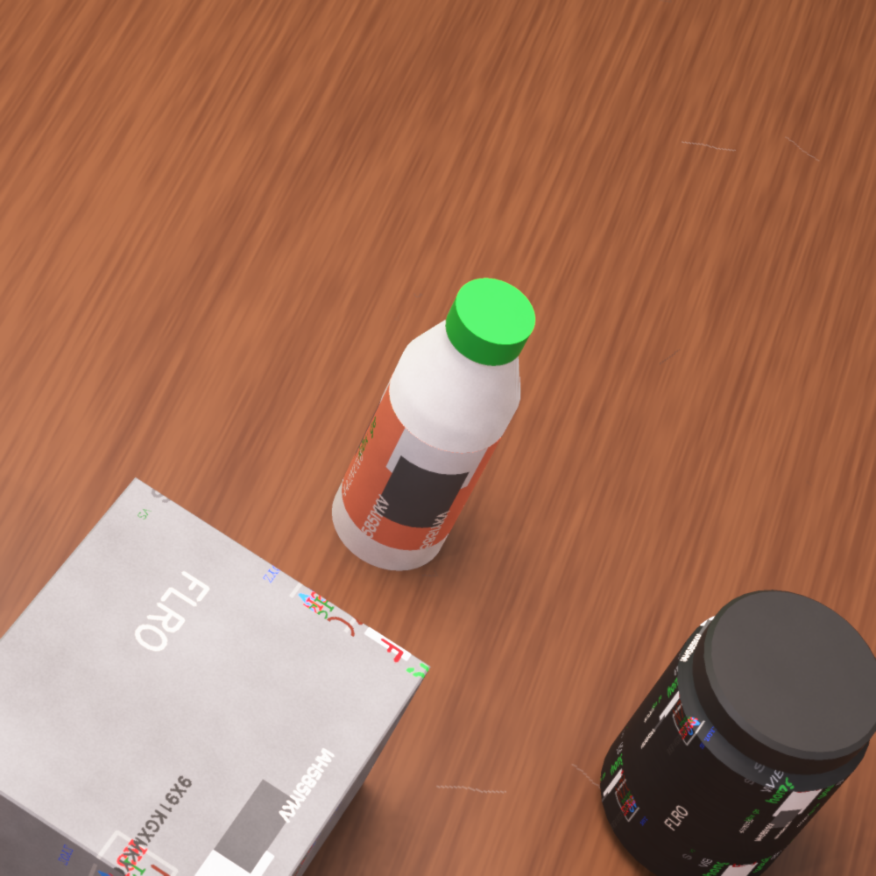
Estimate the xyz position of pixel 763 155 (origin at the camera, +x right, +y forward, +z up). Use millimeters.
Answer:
(155, 1216, 134)

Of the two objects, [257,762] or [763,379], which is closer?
[257,762]

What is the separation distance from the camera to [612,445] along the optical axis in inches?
42.57

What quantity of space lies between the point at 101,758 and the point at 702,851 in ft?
0.783

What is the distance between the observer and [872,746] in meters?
1.029

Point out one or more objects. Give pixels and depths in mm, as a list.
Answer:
- bottle (434, 429): 938 mm

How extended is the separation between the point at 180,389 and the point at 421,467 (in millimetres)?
127

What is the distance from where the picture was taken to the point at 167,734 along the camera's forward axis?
83.7 centimetres

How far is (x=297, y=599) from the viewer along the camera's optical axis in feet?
2.897

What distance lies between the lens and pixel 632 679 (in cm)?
101.3

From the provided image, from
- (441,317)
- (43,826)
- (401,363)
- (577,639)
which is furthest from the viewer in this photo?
(441,317)

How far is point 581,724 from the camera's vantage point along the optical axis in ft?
3.257

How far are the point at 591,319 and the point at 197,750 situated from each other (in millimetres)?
355

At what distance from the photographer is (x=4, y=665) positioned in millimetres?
833

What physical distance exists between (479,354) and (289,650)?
129 mm

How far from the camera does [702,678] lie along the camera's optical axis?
0.896m

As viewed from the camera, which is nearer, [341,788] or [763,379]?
[341,788]

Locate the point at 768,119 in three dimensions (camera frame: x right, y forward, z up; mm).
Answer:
(160, 1232, 154)
